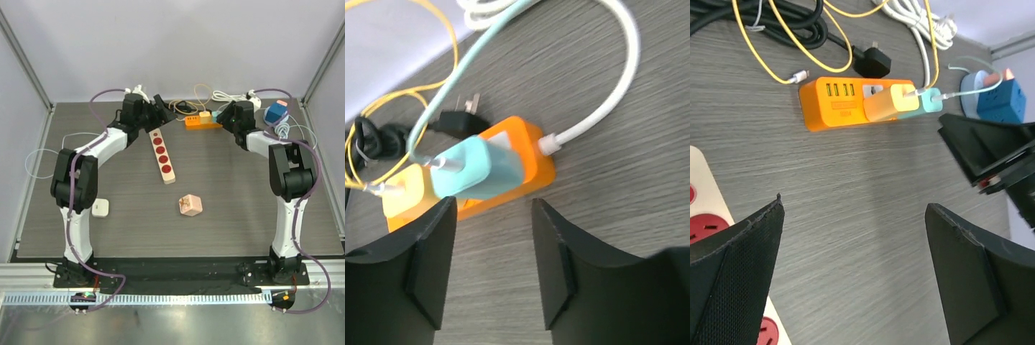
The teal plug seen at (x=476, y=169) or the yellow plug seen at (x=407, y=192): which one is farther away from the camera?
The yellow plug
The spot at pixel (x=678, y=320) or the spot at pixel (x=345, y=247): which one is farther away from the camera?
The spot at pixel (x=345, y=247)
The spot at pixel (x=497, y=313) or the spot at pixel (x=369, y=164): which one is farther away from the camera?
The spot at pixel (x=369, y=164)
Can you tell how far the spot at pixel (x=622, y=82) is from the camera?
About 18.8 cm
